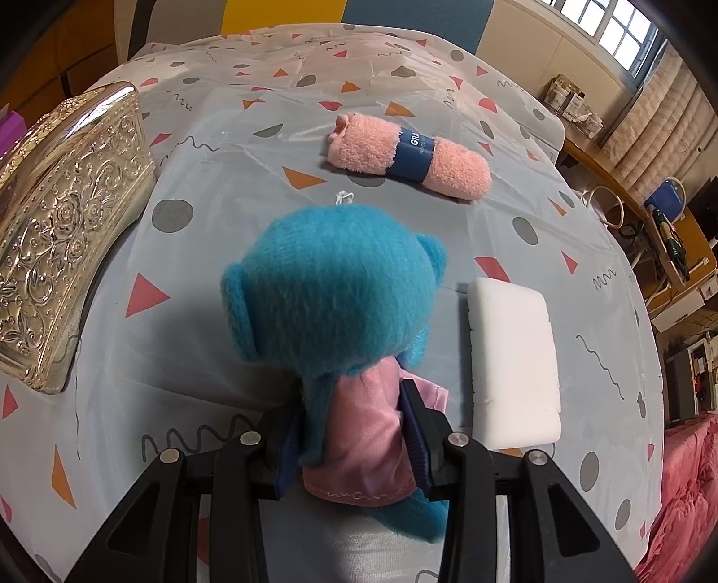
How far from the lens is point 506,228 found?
204 millimetres

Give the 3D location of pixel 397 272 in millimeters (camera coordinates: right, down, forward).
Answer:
(13, -12, 82)

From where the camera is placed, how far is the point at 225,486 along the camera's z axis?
0.183ft

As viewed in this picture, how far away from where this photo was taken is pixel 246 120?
0.682ft

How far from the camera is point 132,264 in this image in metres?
0.13

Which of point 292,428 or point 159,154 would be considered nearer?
point 292,428

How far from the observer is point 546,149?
40.7 cm

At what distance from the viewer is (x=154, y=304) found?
125 millimetres

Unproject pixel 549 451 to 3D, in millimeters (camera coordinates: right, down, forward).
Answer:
(127, 89, 127)

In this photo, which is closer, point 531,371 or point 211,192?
point 531,371

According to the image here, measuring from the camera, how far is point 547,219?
230 millimetres

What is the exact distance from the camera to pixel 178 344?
0.393ft

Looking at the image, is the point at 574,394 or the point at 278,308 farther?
the point at 574,394

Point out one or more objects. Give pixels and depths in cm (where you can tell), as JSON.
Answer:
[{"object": "white sponge", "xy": [514, 358], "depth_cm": 12.8}, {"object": "ornate silver box", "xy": [59, 224]}, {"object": "rolled pink towel", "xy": [408, 154], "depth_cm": 17.3}, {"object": "blue plush toy", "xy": [337, 287], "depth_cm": 7.8}]

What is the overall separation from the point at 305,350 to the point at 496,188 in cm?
25.5

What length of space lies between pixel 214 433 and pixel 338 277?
92 mm

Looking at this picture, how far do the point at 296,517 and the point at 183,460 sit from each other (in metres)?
0.06

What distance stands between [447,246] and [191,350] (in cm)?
17.1
